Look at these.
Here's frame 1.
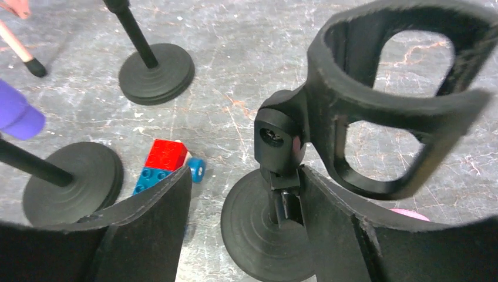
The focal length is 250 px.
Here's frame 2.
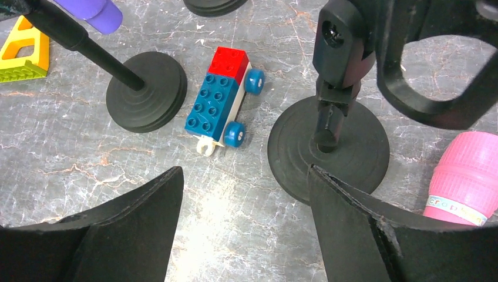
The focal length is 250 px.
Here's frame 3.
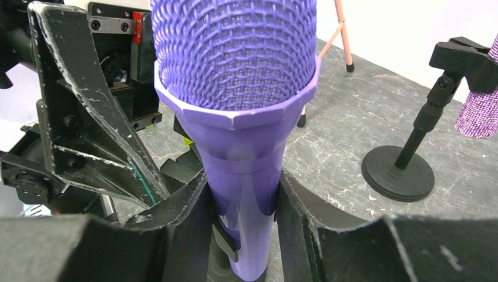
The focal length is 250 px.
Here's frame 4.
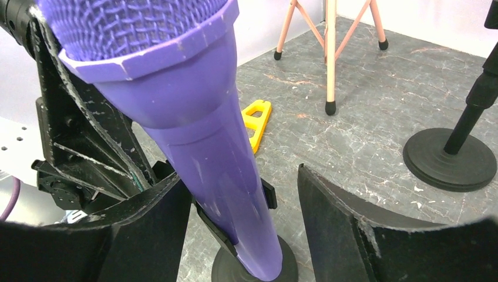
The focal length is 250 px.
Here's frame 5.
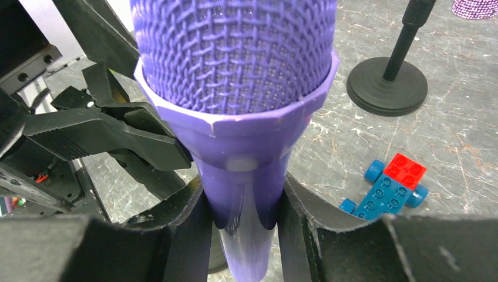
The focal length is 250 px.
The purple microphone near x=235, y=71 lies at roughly 2 in from the camera.
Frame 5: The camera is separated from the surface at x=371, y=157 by 13 in.
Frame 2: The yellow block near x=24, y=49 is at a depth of 16 in.
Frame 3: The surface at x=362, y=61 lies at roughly 27 in from the camera.
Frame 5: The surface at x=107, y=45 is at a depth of 6 in.
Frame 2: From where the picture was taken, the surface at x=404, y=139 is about 10 in away.
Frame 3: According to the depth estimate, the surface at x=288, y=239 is 4 in from the camera.
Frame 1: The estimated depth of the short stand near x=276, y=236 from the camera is 9 in.
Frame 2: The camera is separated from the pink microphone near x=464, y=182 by 7 in.
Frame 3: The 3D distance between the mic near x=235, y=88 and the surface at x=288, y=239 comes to 2 in.
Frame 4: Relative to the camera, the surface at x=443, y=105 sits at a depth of 17 in.
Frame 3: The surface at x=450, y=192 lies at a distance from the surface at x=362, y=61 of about 17 in.
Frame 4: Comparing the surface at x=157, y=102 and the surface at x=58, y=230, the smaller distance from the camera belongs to the surface at x=58, y=230.
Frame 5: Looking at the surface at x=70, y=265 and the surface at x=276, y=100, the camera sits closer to the surface at x=70, y=265.
